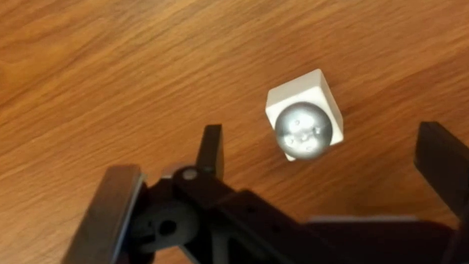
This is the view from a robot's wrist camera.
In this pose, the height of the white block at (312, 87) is 53 mm.
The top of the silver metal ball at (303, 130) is 67 mm above the work surface.
